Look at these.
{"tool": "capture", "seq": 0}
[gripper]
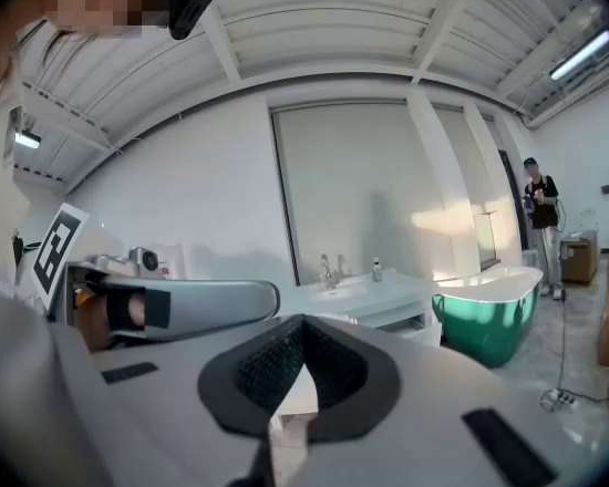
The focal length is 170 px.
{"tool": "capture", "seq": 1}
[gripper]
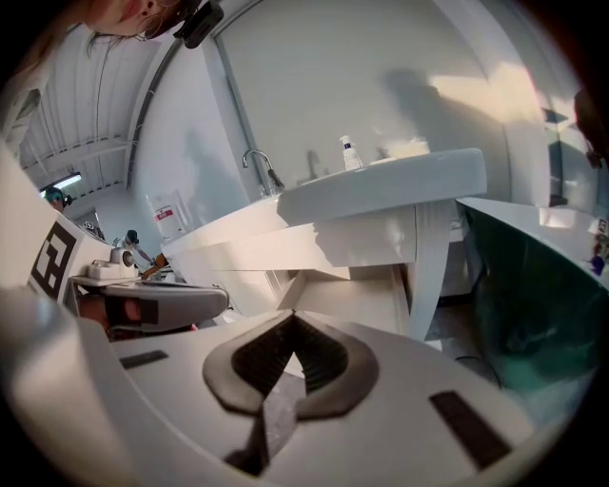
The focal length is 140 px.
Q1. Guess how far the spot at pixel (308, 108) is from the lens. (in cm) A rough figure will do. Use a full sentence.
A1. The distance between the lens and the spot at pixel (308, 108) is 60 cm.

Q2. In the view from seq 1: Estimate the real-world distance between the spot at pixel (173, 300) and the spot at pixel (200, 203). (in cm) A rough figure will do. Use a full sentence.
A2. A straight line from the spot at pixel (173, 300) to the spot at pixel (200, 203) would be 122 cm long.

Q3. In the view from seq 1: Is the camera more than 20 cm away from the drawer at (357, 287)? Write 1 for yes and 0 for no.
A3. 1

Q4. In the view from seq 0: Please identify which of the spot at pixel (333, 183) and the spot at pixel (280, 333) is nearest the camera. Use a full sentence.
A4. Looking at the spot at pixel (333, 183) and the spot at pixel (280, 333), what sits nearer the lens is the spot at pixel (280, 333).

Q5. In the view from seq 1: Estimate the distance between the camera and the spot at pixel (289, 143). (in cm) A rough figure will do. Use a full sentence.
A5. Looking through the camera, the spot at pixel (289, 143) is about 72 cm away.

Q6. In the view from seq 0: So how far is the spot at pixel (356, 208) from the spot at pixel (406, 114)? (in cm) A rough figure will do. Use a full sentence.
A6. In the real scene, the spot at pixel (356, 208) and the spot at pixel (406, 114) are separated by 135 cm, point to point.

